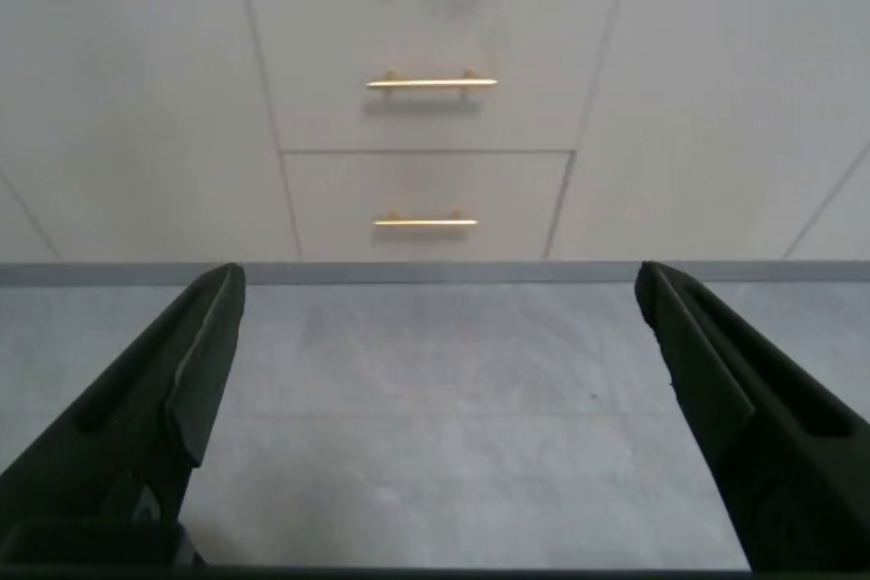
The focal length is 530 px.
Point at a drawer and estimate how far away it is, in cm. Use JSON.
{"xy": [498, 186], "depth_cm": 80.4}
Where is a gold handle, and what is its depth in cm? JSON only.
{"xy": [469, 81], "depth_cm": 65.5}
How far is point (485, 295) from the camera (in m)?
0.953
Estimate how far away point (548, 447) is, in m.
0.768
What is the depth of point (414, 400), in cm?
81.0
